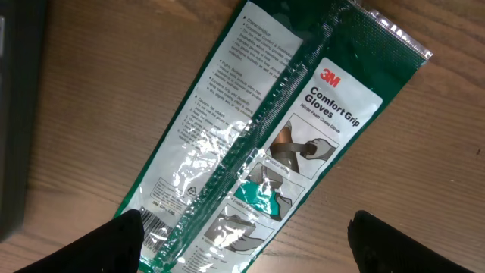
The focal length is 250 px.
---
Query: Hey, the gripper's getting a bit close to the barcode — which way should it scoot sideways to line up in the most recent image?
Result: left
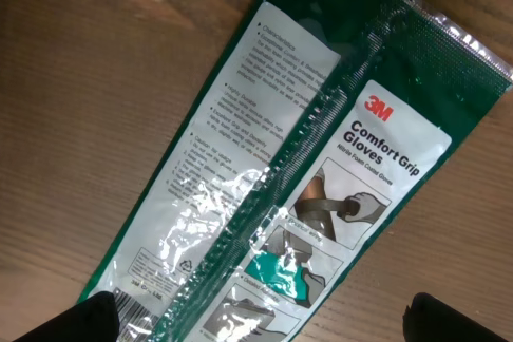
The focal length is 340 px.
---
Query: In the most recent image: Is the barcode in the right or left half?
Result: left
